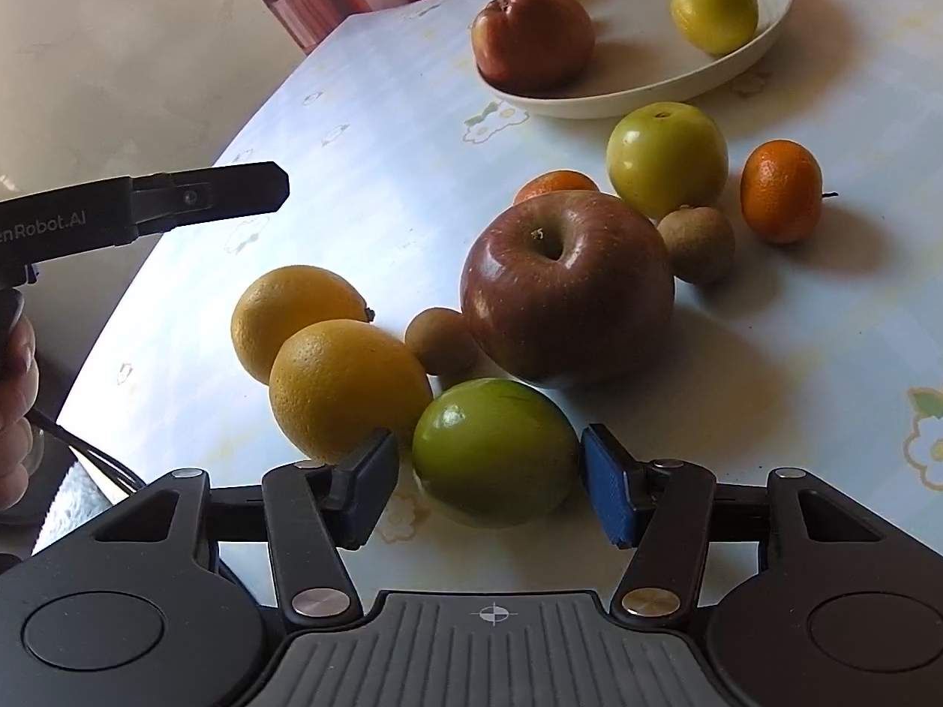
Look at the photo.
How far does the camera sit from the green apple seen at (665, 156)? A rough figure will do.
Looks like 0.19 m.
whats closer to the camera the red apple seen at (569, 288) or the cream plate
The red apple, it seems.
Tell me how far into the scene the kiwi seen at (698, 238) sits, measured from the camera. A rough figure will do.
0.17 m from the camera.
How far should the jaws open to grab the red apple seen at (569, 288)? A rough figure will do.
Around 0.06 m, I'd say.
